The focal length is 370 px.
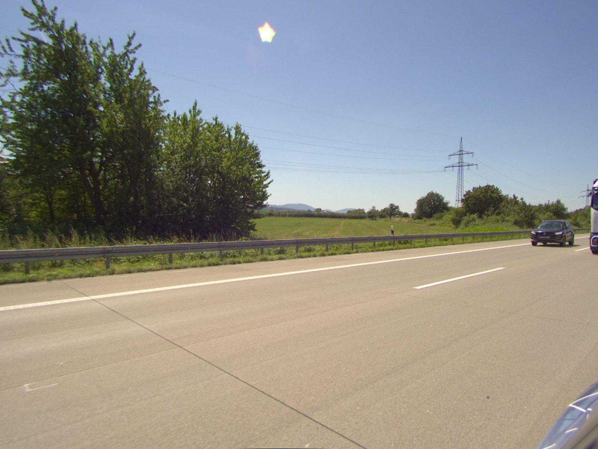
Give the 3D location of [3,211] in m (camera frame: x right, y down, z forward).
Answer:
(-16.86, -0.73, 20.48)

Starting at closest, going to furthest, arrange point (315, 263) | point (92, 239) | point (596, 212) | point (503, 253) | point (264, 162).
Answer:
point (315, 263)
point (92, 239)
point (503, 253)
point (596, 212)
point (264, 162)

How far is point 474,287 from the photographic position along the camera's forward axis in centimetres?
851

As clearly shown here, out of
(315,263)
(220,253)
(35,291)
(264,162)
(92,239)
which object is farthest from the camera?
(264,162)

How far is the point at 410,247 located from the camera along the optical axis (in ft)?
69.0

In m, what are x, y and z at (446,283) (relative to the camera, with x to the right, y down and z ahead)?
(3.48, 1.34, 8.99)

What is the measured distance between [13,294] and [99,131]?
15313 mm

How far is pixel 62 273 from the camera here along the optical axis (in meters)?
9.59

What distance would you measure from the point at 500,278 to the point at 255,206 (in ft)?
62.7

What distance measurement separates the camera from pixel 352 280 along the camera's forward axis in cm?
936

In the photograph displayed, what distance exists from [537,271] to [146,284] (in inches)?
434

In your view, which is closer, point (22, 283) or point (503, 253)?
point (22, 283)

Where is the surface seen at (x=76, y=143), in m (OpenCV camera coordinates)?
(-11.26, -3.95, 18.25)

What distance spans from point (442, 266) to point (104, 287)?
987cm

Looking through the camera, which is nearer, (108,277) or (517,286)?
(517,286)

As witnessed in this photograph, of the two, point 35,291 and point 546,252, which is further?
point 546,252

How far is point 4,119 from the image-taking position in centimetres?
1887

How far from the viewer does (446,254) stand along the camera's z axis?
16.7 m

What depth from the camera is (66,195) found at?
2358cm

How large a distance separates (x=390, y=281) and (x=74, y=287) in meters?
7.30

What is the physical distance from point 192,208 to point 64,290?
13.9 m

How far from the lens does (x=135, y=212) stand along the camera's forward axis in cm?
2382

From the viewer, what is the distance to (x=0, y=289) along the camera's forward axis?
25.8 ft
